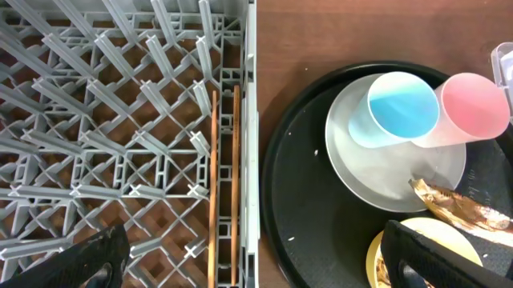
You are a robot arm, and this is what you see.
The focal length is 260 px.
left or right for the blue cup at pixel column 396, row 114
Right
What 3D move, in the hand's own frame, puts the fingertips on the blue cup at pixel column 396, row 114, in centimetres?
Right: 16.4 cm, down: 3.1 cm and forward: 21.9 cm
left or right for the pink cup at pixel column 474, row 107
Right
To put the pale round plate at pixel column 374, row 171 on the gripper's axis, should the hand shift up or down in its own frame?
Down
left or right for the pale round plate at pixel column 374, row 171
Right
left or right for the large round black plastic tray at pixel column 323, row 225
Right
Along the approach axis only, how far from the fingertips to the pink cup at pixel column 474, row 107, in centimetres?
20.0 cm
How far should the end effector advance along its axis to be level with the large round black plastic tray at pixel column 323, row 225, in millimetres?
176 mm
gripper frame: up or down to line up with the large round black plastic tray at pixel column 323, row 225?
Down
